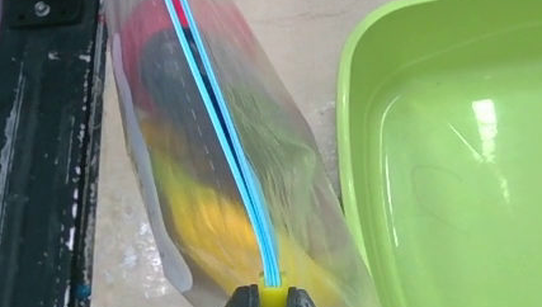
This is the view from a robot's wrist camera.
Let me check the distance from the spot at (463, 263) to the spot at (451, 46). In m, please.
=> 0.164 m
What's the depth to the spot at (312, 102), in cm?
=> 45.3 cm
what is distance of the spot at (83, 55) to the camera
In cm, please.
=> 50.1 cm
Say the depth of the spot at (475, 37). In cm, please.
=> 41.4 cm
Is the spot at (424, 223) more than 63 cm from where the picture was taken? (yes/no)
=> no
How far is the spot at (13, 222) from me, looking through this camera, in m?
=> 0.435 m
